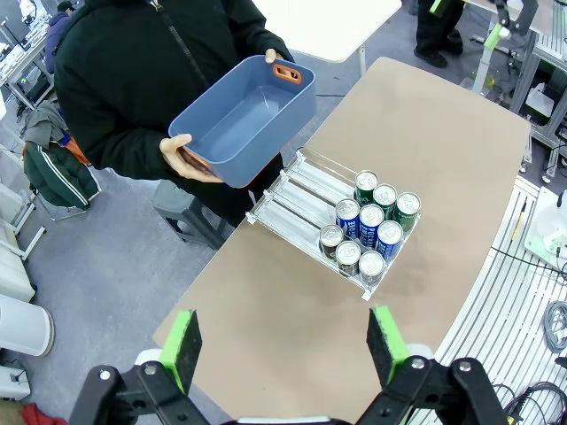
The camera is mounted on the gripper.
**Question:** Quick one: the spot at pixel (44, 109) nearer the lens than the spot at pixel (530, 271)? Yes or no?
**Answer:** no

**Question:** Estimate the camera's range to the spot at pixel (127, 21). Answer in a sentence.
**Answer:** The spot at pixel (127, 21) has a depth from the camera of 19.8 inches.

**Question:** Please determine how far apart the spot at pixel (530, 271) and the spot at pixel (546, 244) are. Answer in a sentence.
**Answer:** The spot at pixel (530, 271) and the spot at pixel (546, 244) are 4.0 inches apart.

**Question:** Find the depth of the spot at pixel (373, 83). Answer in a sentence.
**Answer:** Seen from the camera, the spot at pixel (373, 83) lies at a depth of 38.4 inches.

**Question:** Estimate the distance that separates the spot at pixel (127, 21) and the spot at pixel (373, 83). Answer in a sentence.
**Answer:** The spot at pixel (373, 83) lies at a distance from the spot at pixel (127, 21) of about 30.6 inches.

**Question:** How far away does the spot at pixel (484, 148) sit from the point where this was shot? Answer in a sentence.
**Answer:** The estimated depth of the spot at pixel (484, 148) from the camera is 31.4 inches.

